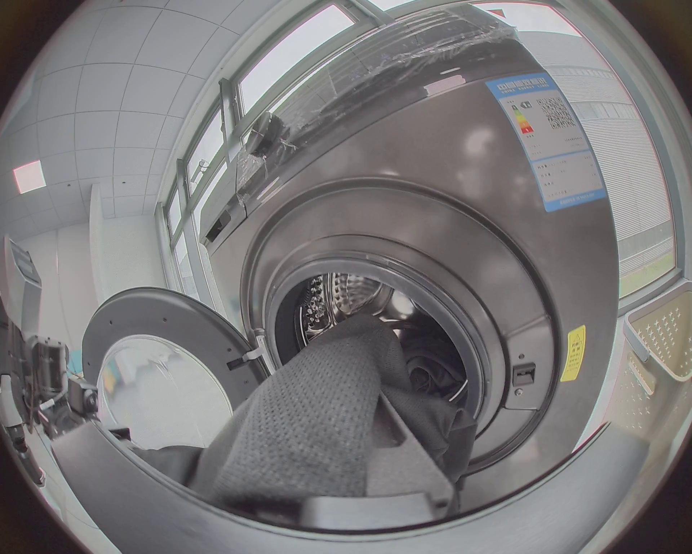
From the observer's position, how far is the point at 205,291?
6.911 feet

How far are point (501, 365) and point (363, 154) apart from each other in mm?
226

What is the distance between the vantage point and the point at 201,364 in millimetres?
255

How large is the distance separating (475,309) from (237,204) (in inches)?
12.68

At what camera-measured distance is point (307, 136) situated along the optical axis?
0.161m

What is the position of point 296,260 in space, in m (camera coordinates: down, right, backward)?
(-0.018, -0.063, -0.226)

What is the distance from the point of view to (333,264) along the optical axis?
0.632 ft

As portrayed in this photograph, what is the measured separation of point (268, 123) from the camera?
176 millimetres

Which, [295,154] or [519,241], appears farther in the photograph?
[295,154]

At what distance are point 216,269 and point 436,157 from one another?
41.9cm

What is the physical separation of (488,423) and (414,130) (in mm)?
294

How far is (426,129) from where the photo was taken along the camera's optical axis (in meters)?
0.116

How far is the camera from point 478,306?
0.136m

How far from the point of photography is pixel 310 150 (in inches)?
6.58

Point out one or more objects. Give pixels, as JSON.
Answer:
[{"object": "drum", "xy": [346, 296]}, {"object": "cloth", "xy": [310, 426]}]

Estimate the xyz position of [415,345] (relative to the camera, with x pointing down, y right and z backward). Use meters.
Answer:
(0.136, 0.132, -0.341)

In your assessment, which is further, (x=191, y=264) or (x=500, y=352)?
(x=191, y=264)

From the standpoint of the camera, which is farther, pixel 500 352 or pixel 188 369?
pixel 188 369
